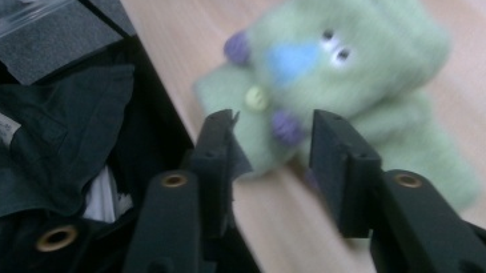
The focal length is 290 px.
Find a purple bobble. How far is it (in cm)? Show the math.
Location: (235, 48)
Edge pixels: (233, 37), (240, 64)
Span in the image = √((240 − 233)² + (64 − 37)²) = 28 px
True span ≈ 1.3 cm
Distance from the camera = focal length × true span ÷ span in the image = 290 × 1.3 ÷ 28 = 13.5 cm
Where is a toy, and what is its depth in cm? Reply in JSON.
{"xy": [341, 52], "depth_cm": 12.1}
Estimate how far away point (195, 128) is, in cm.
16.6
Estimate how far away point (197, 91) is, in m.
0.151
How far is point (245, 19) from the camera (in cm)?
19.7
